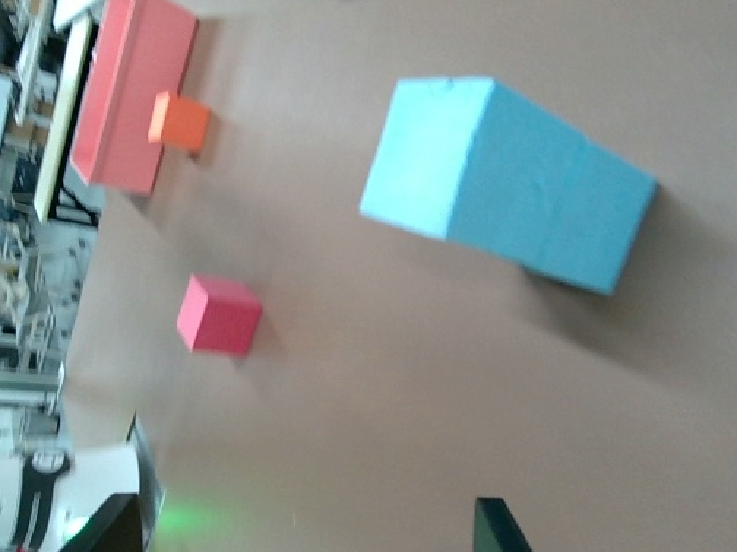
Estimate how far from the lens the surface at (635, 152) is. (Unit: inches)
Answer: The camera is separated from the surface at (635, 152) by 11.6 inches.
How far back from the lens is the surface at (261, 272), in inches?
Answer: Seen from the camera, the surface at (261, 272) lies at a depth of 23.4 inches.
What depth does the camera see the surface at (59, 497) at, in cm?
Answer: Seen from the camera, the surface at (59, 497) lies at a depth of 65.6 centimetres.
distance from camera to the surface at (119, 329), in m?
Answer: The surface at (119, 329) lies at roughly 0.980 metres from the camera.
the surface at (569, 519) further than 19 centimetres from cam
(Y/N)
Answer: Y
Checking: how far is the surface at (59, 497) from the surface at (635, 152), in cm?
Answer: Straight-line distance, the surface at (59, 497) to the surface at (635, 152): 70.7 centimetres.
